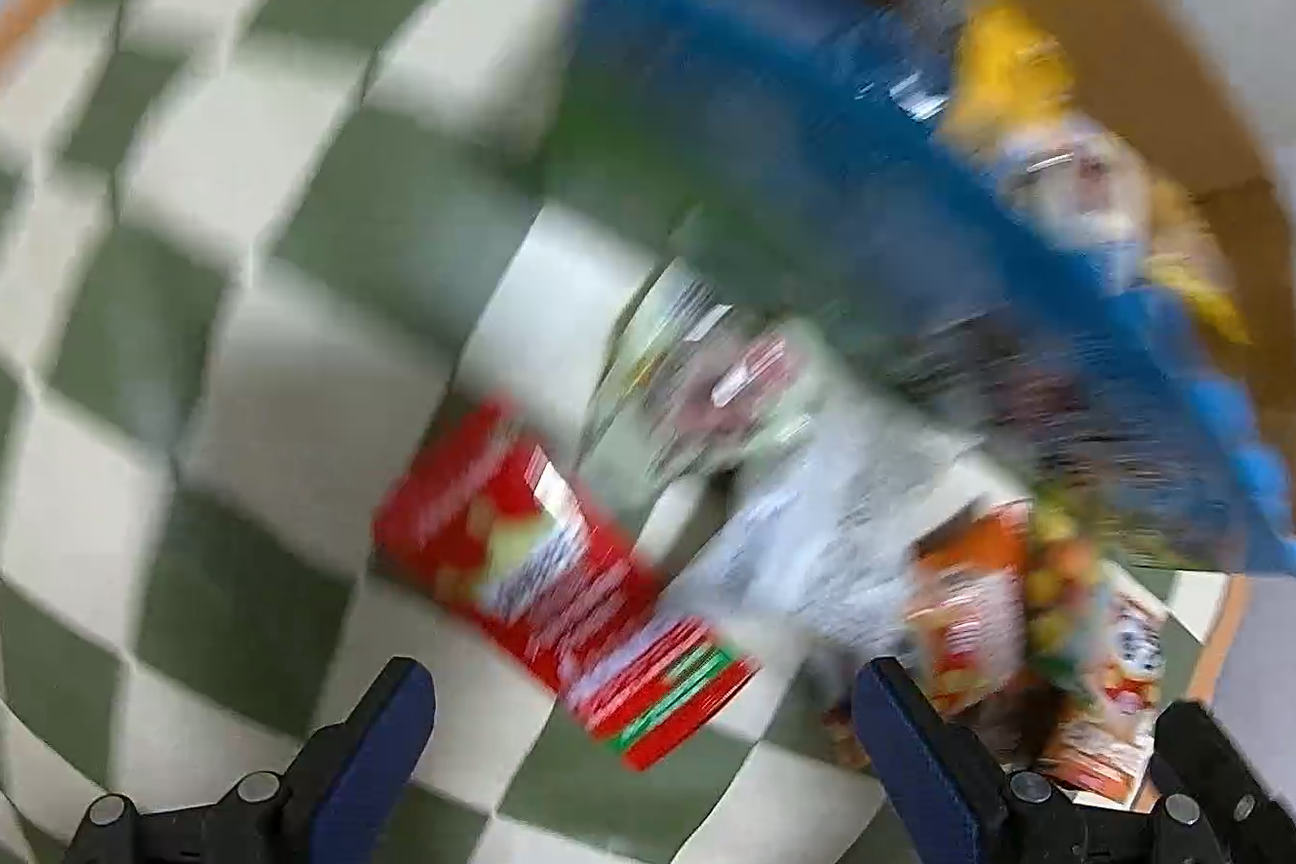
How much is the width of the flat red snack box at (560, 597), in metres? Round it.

Approximately 0.05 metres

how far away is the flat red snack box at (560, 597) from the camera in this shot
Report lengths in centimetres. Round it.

Approximately 19 centimetres

